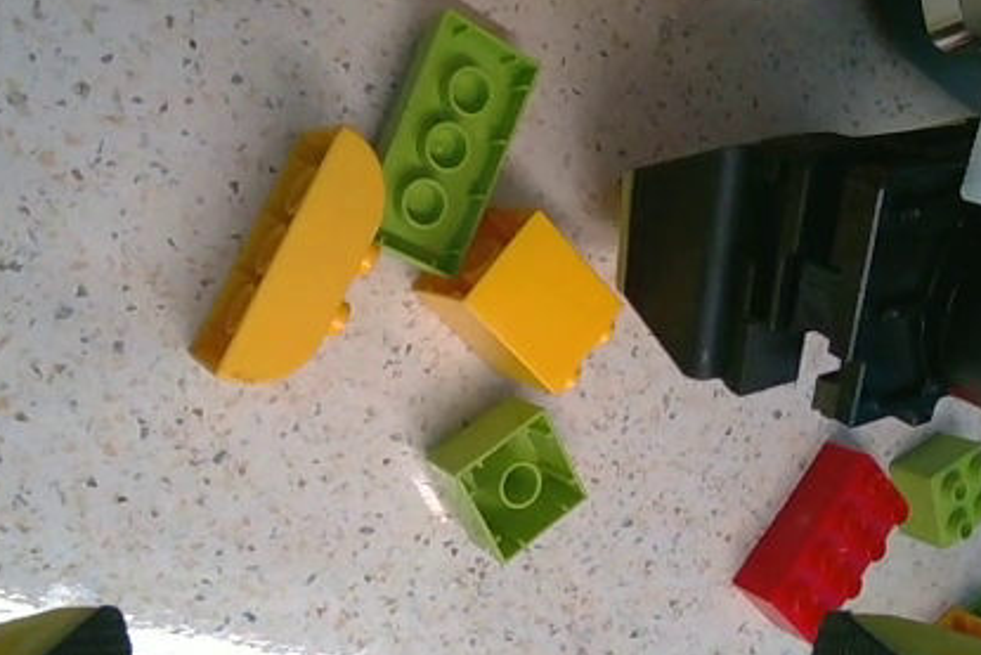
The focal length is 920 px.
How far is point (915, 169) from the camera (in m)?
0.19
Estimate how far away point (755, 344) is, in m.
0.22
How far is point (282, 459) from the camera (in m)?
0.24
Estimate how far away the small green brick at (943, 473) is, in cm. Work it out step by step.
True size ≈ 4.1 cm
Endpoints: (937, 435), (955, 543)
Apparent size = √((955 − 937)² + (543 − 435)²) = 109 px
Depth = focal length × true size ÷ apparent size = 920 × 4.1 ÷ 109 = 34.6 cm
